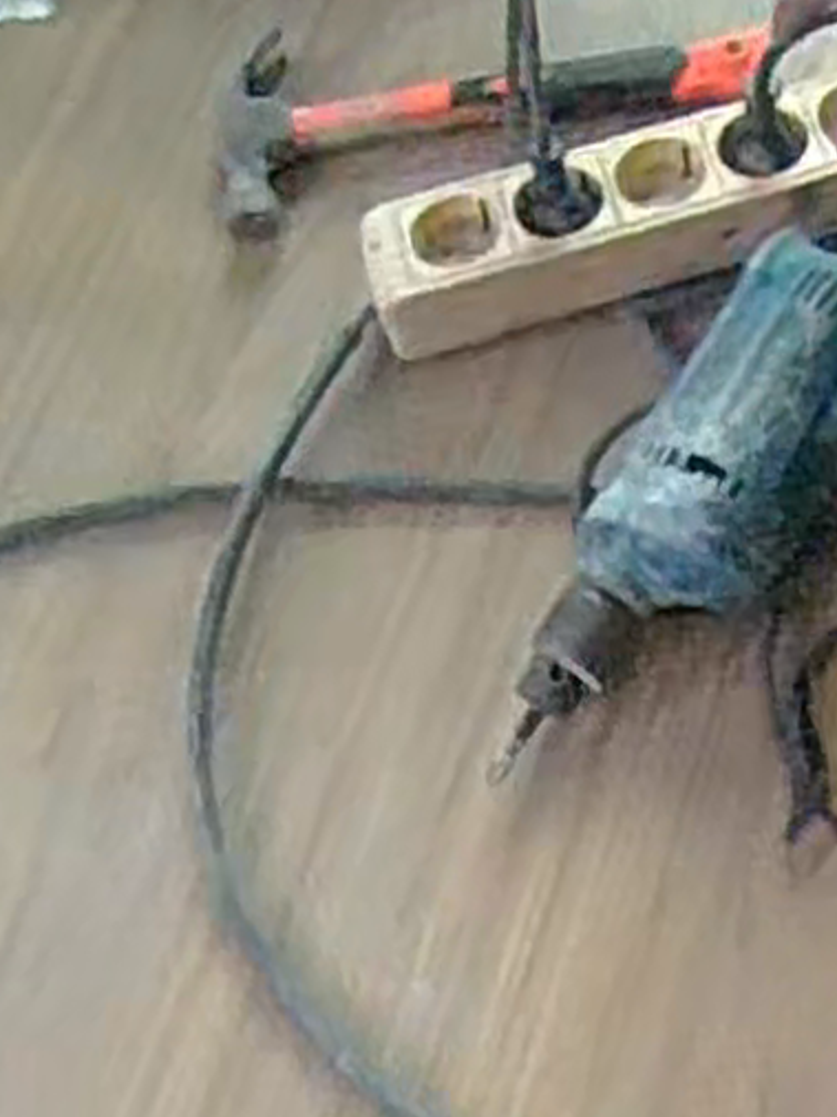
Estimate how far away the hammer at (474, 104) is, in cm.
80.8
